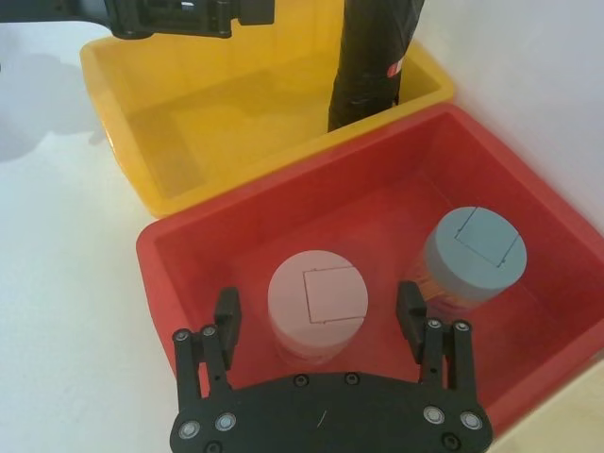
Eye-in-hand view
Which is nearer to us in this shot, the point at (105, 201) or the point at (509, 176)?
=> The point at (509, 176)
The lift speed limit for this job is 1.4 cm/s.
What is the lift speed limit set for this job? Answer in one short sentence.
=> The lift speed limit is 1.4 cm/s.
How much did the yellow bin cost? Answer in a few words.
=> Can't tell from the photo.
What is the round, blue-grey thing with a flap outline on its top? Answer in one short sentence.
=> It is the lid of a small container.
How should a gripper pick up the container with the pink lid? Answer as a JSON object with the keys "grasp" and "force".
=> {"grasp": "close the fingers on opposite sides of the container, then lift straight up", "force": "gentle"}
